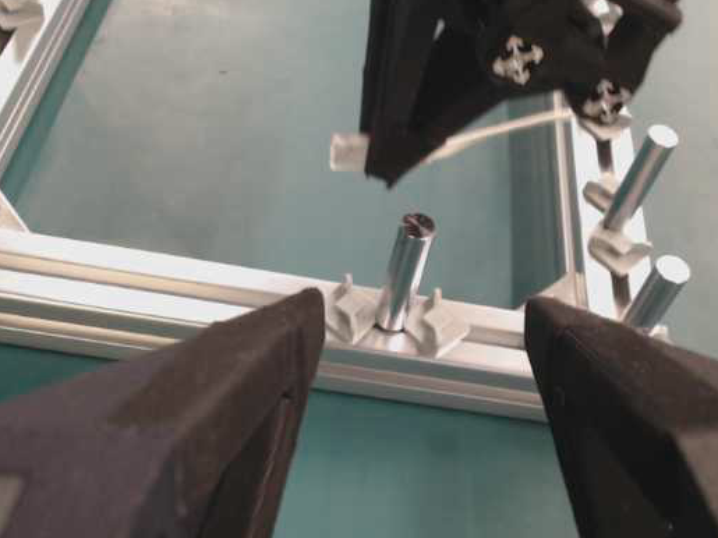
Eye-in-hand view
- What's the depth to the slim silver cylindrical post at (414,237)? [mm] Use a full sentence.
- The estimated depth of the slim silver cylindrical post at (414,237) from the camera is 284 millimetres.
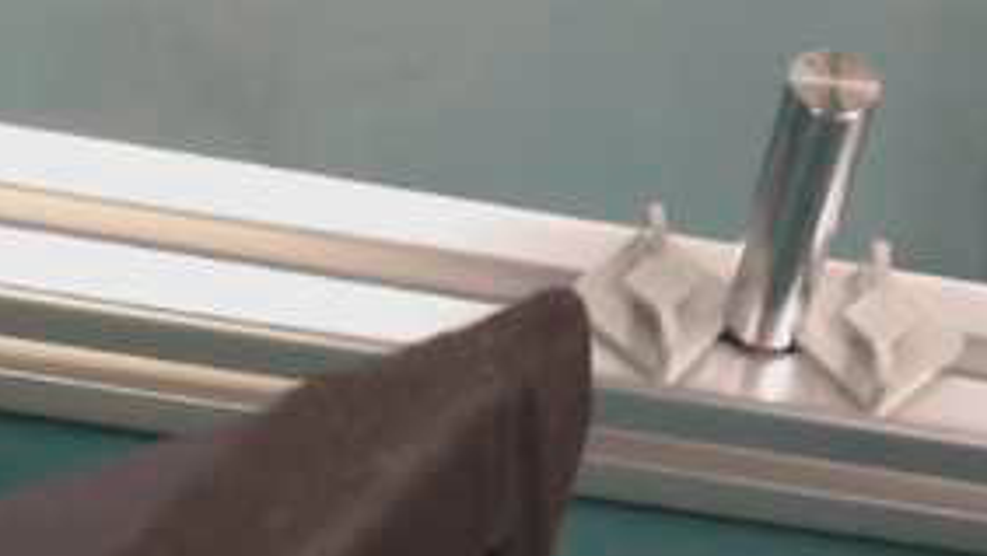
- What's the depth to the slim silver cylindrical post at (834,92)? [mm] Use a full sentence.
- The estimated depth of the slim silver cylindrical post at (834,92) from the camera is 284 millimetres.
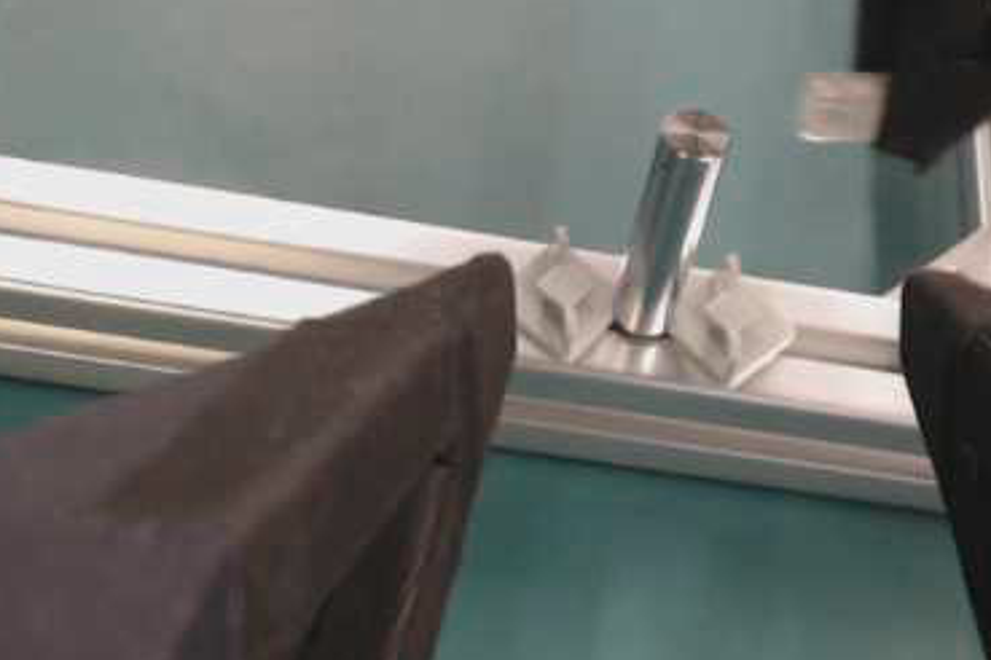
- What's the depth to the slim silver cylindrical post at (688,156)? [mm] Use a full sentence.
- The estimated depth of the slim silver cylindrical post at (688,156) from the camera is 284 millimetres.
